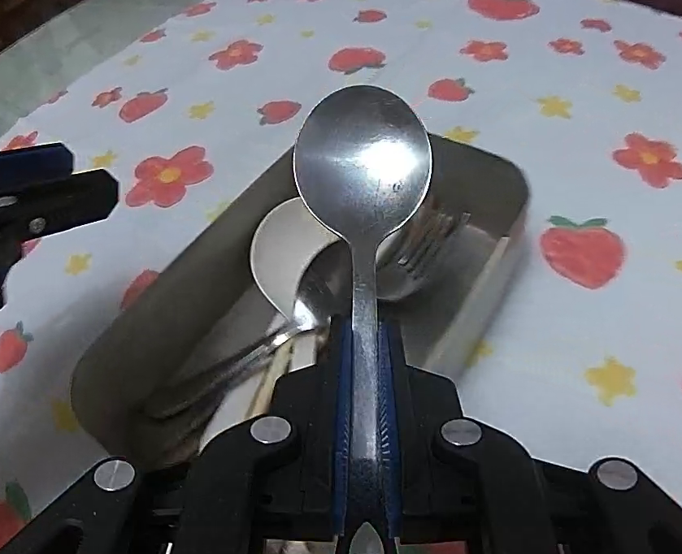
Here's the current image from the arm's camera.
Prompt: What's the camera depth reading for the large metal spoon @ (363, 158)? A rough figure will do. If something is missing from the image, reply "can't see it".
Response: ~15 cm

Prompt: Give the pixel coordinates of a steel tray. If something is missing from the image, reply "can't see it".
Response: (156, 313)

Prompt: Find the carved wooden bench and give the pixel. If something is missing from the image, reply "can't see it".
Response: can't see it

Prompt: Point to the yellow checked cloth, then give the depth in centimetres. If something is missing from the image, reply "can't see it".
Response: can't see it

Prompt: Camera distance of pixel (484, 367)? A rough figure will do.
Response: ~22 cm

Prompt: what's the gap in depth from pixel (427, 486) to pixel (314, 93)
A rough figure will do.
Response: ~31 cm

